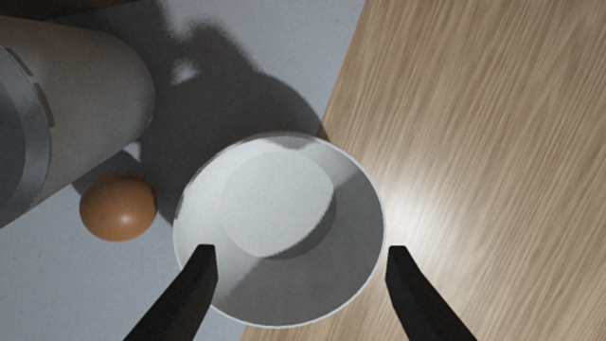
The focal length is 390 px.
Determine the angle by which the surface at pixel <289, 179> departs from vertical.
~90°.
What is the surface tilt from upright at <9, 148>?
~90°.
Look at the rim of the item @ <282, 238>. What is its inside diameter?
~11 cm.
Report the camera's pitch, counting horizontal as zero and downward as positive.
~73°.
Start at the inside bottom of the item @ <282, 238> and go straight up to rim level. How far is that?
~4 cm.
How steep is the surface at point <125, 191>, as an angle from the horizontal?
~51°.
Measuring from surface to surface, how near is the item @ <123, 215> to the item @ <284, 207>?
~2 cm.
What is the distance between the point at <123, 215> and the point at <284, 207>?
~9 cm.
